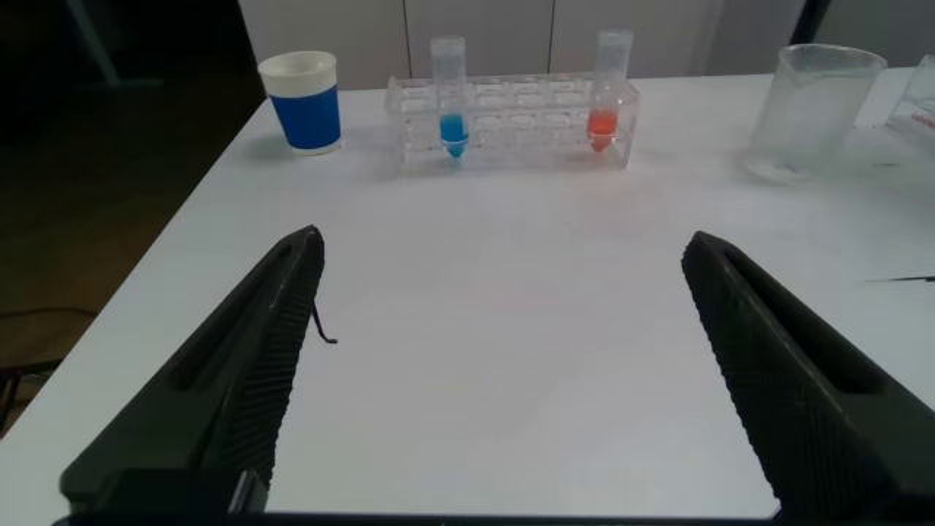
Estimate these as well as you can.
For grasp planning: is the width of the blue paper cup less than 0.037 m? Nope.
Work out the camera-relative left/right, up/down and forward/back move that takes the emptied graduated test tube at pixel <449, 67> to the spot where the blue paper cup at pixel <313, 132> is. Left: 0.145 m; down: 0.043 m; forward: 0.061 m.
